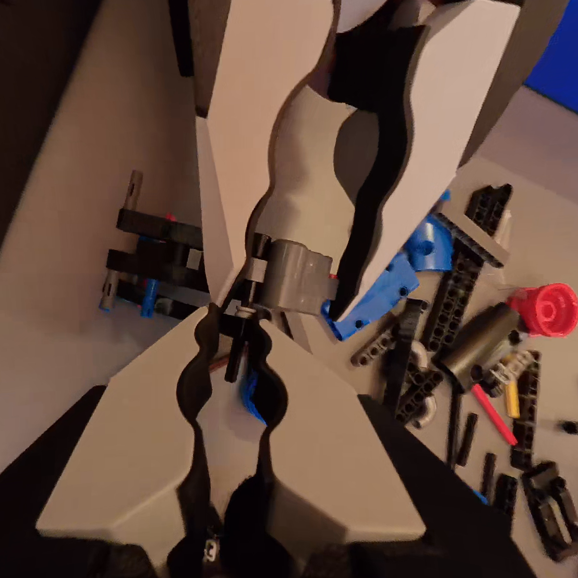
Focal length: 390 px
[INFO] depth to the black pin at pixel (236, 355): 14 centimeters
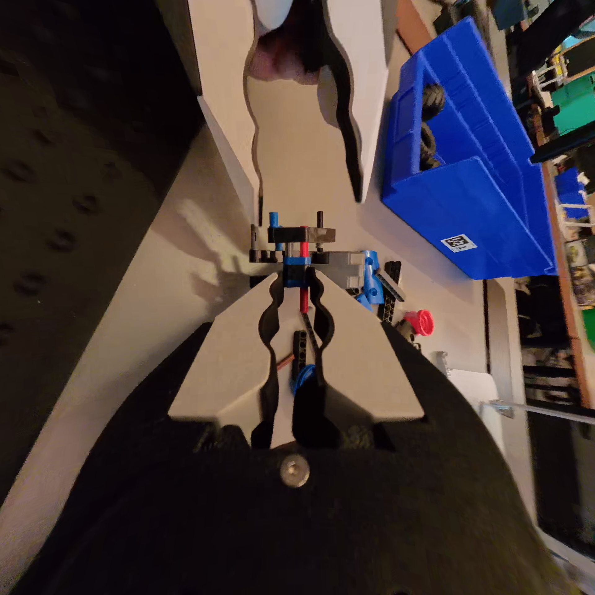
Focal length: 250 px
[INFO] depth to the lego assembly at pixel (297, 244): 14 centimeters
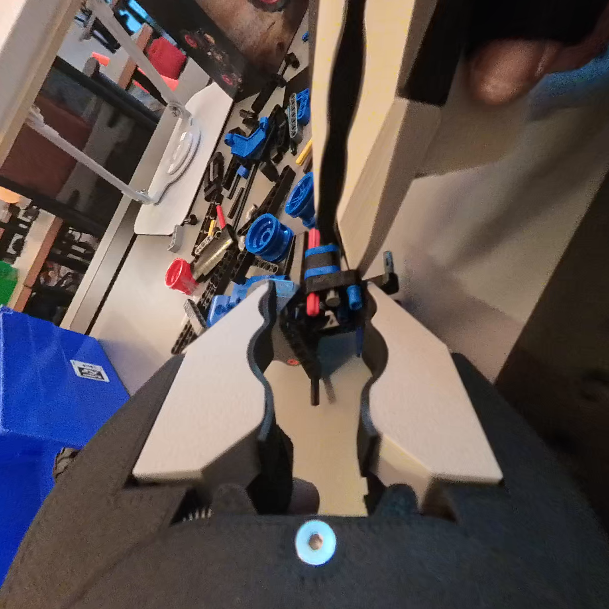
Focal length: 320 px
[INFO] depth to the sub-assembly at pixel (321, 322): 14 centimeters
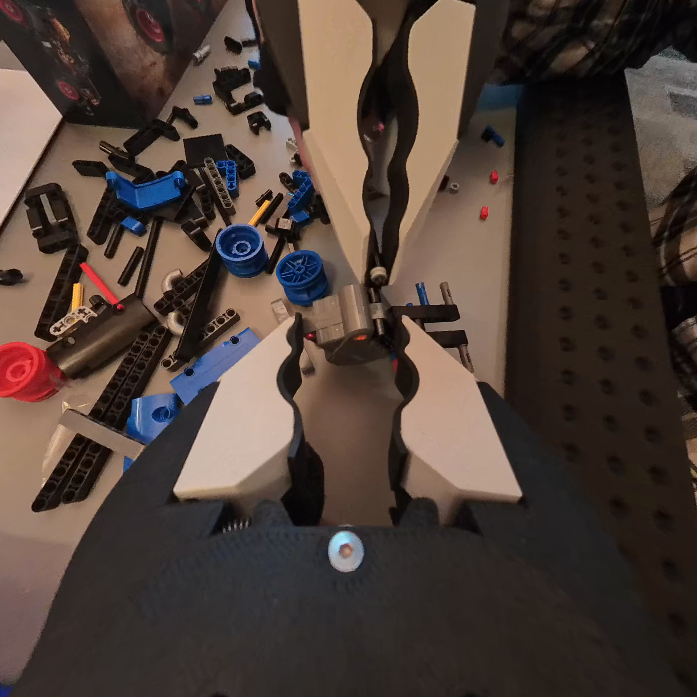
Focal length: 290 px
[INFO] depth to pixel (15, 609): 14 centimeters
